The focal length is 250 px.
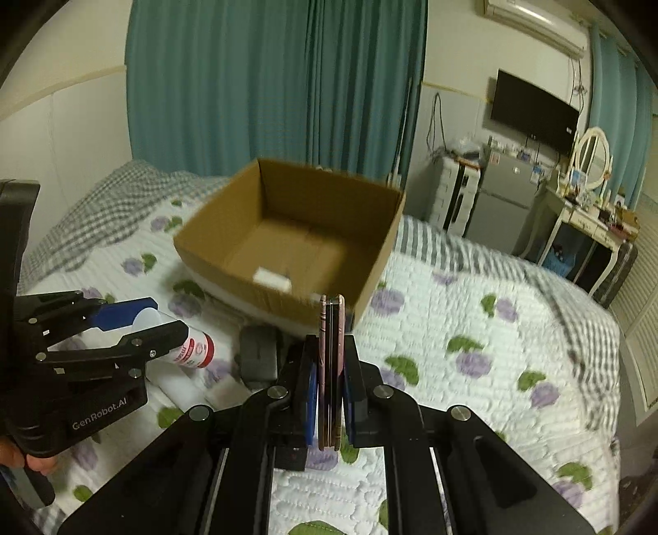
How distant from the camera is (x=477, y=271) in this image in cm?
38.1

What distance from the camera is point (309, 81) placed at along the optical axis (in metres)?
1.69

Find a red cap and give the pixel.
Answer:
[207,350]

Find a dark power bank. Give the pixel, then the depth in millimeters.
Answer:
[258, 356], 254 millimeters

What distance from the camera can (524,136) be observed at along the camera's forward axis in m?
1.26

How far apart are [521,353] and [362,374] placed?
315mm

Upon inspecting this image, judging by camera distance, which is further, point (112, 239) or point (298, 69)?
point (298, 69)

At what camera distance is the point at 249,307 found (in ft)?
0.87

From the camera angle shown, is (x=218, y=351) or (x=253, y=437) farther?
(x=218, y=351)

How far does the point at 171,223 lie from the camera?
0.41 meters

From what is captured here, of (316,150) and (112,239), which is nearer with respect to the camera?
(112,239)

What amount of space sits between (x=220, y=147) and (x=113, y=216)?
41.35 inches

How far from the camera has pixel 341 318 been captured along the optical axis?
0.10 metres

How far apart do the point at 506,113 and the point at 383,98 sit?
993 mm

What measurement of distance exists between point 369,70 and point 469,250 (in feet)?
6.43

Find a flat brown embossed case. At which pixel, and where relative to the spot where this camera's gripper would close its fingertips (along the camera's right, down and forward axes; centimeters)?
(331, 362), offset (0.0, -0.2, -3.2)

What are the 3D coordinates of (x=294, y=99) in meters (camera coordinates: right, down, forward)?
(-0.269, -1.413, 1.661)

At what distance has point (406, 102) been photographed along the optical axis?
162.0cm

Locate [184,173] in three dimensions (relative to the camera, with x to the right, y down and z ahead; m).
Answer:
(-0.460, -0.329, 0.667)

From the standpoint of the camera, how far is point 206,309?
315 mm
